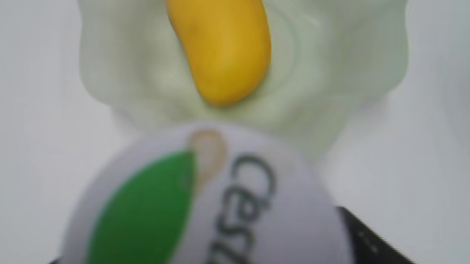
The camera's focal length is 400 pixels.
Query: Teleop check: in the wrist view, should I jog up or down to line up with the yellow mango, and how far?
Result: Up 0.056m.
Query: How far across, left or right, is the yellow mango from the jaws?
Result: Left 0.007m.
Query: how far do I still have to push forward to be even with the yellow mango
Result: 0.149m.
